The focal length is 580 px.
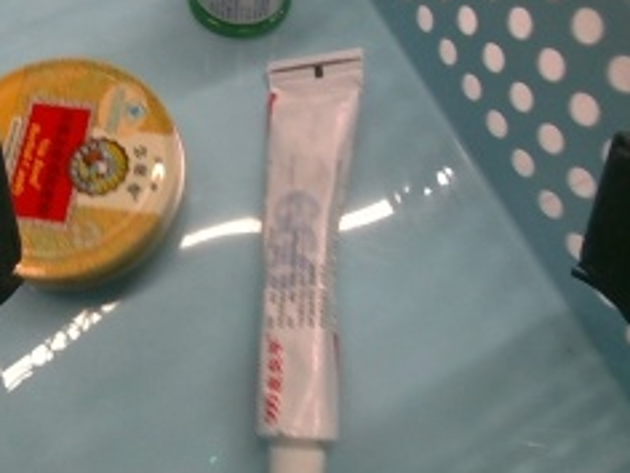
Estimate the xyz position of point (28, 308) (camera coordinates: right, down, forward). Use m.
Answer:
(-0.087, 0.022, 0.169)

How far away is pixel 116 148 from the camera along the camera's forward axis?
0.538 ft

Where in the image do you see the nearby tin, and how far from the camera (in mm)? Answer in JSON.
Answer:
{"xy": [81, 185], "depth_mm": 160}

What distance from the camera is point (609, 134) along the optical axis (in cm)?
15.1

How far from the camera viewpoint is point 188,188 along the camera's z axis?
0.19 meters

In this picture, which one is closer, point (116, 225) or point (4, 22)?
point (116, 225)

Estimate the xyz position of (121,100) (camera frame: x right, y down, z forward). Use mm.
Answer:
(-59, -41, 168)

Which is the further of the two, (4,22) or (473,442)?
(4,22)

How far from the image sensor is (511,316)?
0.19m

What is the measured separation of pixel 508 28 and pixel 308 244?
8.3cm

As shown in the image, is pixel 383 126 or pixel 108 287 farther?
pixel 383 126

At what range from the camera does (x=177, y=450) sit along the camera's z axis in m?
0.16

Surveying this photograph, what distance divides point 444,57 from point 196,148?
0.09 metres

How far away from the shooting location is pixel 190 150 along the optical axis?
0.19 metres

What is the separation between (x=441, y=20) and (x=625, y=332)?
0.11m

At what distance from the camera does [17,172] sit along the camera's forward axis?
158 mm

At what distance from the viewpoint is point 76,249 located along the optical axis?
0.15m

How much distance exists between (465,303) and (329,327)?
5.0cm
